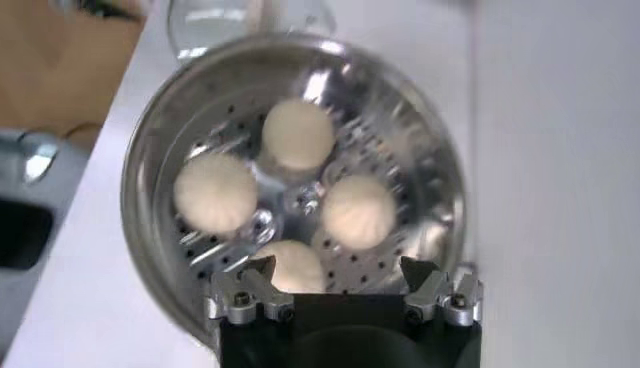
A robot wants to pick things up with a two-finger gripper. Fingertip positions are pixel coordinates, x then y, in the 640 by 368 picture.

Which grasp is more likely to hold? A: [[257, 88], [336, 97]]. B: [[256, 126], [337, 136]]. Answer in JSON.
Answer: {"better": "B", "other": "misses"}

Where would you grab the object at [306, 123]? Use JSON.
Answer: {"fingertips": [[256, 123], [337, 152]]}

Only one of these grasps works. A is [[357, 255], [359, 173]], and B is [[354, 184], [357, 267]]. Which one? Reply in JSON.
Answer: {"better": "A", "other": "finger_hits_object"}

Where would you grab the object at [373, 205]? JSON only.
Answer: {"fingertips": [[332, 176], [381, 251]]}

